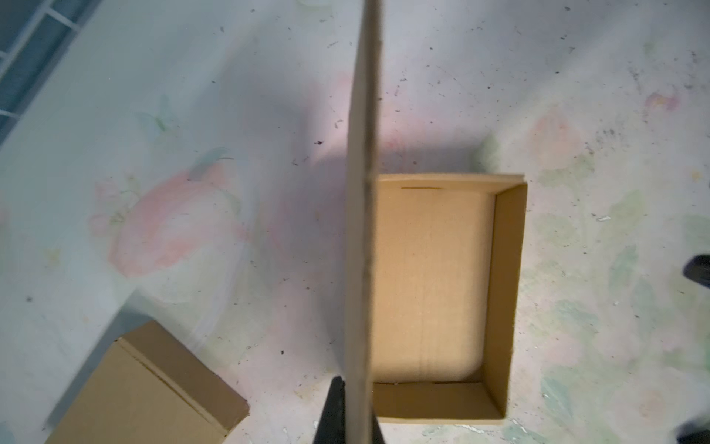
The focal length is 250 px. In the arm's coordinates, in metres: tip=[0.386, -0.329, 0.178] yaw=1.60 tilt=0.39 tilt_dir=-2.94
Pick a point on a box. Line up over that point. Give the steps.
Box: at (151, 396)
Spot straight below the gripper: (353, 279)
Gap right in the picture ≈ -0.201 m
Gap up in the picture ≈ -0.104 m
Picture right, in the arm's axes = (cos(yaw), sin(yaw)) = (cos(1.60), sin(1.60)) = (-0.029, 1.000)
Picture up, in the arm's axes = (-sin(yaw), cos(yaw)) = (-1.000, -0.029)
Move = gap right · picture right + gap up · picture up = -0.201 · (-0.029, 1.000) + (-0.104) · (-1.000, -0.029) = (0.110, -0.198) m
Target = tip + move = (0.386, -0.329) + (0.110, -0.198) = (0.496, -0.527) m
Length of the move = √(0.110² + (-0.198)²) = 0.227 m
Lined up before moving (within 0.02 m)? 0.227 ≥ 0.02, so no
